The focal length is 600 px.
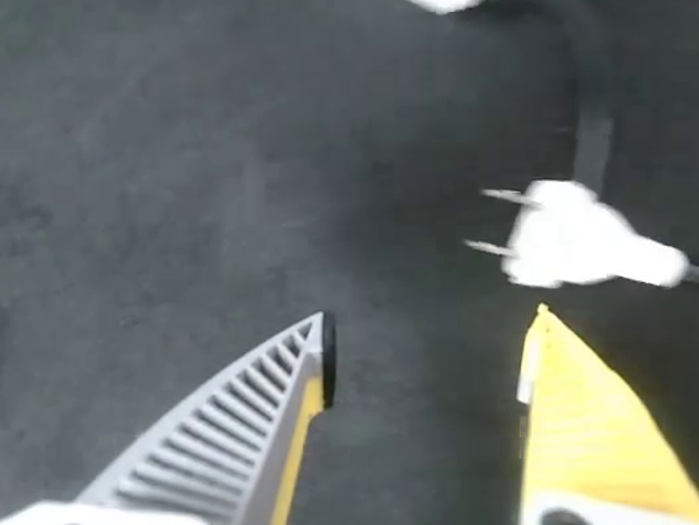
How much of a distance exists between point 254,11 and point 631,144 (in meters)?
0.10

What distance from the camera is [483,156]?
152 millimetres

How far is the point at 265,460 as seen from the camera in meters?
0.09

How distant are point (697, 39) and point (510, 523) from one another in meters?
0.13

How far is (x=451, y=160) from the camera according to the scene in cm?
15.2

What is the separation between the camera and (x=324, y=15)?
147mm

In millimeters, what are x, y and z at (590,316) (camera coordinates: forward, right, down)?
(158, 63, 14)

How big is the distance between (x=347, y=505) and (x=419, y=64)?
11.8 centimetres

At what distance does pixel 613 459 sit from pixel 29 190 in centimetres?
14.7

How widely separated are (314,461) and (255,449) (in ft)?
0.26

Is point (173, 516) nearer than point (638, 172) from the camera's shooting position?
Yes

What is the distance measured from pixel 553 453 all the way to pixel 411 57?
0.10 m

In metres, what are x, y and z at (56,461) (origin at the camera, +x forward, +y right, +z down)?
(0.168, -0.080, 0.054)

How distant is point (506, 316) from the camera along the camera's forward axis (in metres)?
0.16

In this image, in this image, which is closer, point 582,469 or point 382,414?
point 582,469

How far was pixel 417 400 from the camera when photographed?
0.533 ft

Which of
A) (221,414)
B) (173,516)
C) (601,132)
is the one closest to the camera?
(173,516)

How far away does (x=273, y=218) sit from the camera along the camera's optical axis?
0.16 m

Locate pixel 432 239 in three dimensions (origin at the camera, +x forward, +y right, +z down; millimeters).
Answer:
(156, 21, -6)

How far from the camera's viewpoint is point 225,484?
85mm

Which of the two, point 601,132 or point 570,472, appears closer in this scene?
point 570,472

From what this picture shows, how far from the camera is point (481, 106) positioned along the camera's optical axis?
0.15m

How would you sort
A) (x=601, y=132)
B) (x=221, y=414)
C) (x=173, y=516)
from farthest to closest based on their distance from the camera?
(x=601, y=132)
(x=221, y=414)
(x=173, y=516)
